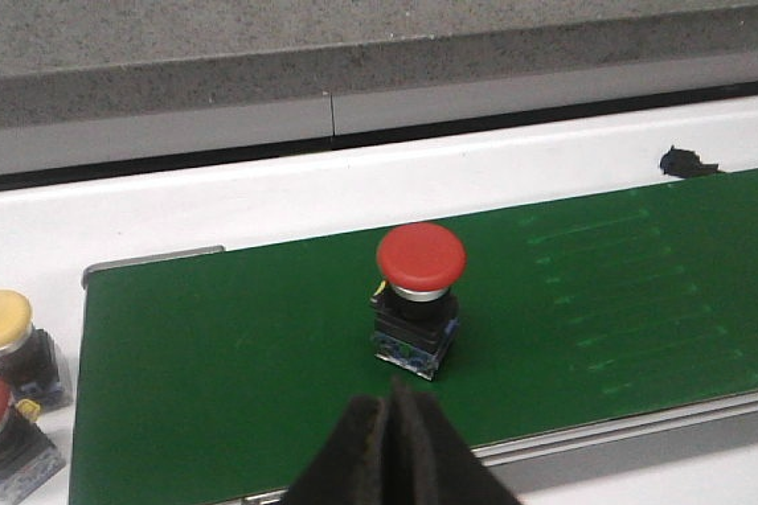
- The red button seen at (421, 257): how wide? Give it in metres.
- I'd estimate 0.038 m.
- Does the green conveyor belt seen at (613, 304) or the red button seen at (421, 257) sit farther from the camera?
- It would be the green conveyor belt.
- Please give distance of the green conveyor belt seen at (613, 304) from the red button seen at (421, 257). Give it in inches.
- The distance is about 5.2 in.
